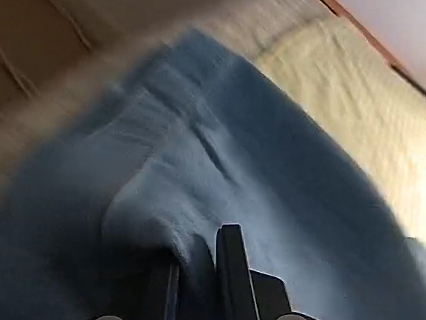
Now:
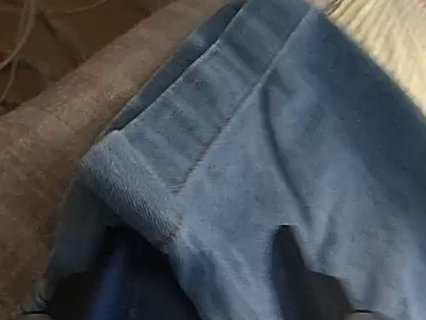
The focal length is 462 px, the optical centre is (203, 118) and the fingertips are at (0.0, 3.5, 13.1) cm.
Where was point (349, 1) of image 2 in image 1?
[284, 46]
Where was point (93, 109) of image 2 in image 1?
[17, 150]
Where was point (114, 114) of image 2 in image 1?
[35, 154]
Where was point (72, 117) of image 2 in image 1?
out of view
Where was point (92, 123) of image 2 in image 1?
[16, 162]
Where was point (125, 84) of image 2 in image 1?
[49, 129]
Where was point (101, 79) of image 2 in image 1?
[27, 124]
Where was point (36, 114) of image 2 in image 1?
out of view
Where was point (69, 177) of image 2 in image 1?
out of view
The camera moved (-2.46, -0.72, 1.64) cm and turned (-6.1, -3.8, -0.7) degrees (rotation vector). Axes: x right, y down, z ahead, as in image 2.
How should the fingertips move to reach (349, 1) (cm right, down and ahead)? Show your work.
Same point in image 1: (284, 46)
Lens distortion: too large to triangulate
Depth by eye ≈ 34.0 cm
Right of the camera ≈ 11.4 cm
Down from the camera ≈ -9.1 cm
Offset = (right, down, depth) − fingertips = (11.4, -9.1, 34.0) − (0.0, 3.5, 13.1) = (11.4, -12.6, 20.9) cm
Between the fingers? no
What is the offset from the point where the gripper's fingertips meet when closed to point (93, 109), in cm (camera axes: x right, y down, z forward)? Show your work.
Same point in image 1: (17, 150)
Lens distortion: too large to triangulate
Depth by eye ≈ 16.0 cm
Right of the camera = (x − centre x) × depth / focal length = (93 − 203) × 16.0 / 462 = -3.8 cm
Down from the camera = (y − centre y) × depth / focal length = (109 − 118) × 16.0 / 462 = -0.3 cm
Offset = (right, down, depth) − fingertips = (-3.8, -0.3, 16.0) − (0.0, 3.5, 13.1) = (-3.8, -3.8, 2.9) cm
Between the fingers? no
